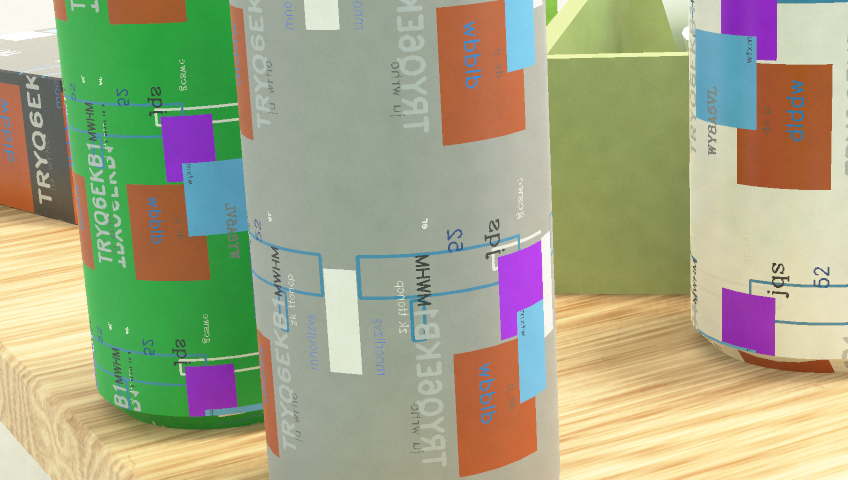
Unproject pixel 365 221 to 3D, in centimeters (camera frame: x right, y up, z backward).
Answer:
(-1.2, 0.4, -31.4)

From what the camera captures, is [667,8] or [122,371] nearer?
[122,371]

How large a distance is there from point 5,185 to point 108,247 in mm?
276

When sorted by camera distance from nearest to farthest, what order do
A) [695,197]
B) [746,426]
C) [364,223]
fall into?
[364,223] → [746,426] → [695,197]

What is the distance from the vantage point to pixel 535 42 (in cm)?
32.3

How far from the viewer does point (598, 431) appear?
394 mm

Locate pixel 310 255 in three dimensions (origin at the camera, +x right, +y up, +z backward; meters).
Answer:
(-0.023, -0.003, -0.320)

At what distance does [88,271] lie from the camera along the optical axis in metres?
0.411

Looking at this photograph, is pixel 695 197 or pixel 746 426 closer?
pixel 746 426

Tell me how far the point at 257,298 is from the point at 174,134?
0.062 meters

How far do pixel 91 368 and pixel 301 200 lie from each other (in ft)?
0.543

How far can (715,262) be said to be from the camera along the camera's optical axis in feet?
1.413

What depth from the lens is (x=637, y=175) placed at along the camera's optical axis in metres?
0.490

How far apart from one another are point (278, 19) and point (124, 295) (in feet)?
0.380

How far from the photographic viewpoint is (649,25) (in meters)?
0.846

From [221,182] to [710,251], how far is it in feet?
0.446

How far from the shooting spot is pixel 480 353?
12.78 inches

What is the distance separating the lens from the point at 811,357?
0.419m

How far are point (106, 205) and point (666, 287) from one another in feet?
0.613

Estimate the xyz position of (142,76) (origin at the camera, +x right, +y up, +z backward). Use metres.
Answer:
(-0.067, 0.039, -0.380)

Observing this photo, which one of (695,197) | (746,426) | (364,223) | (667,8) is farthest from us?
(667,8)

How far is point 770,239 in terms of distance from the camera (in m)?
0.415

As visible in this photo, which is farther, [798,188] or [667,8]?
[667,8]
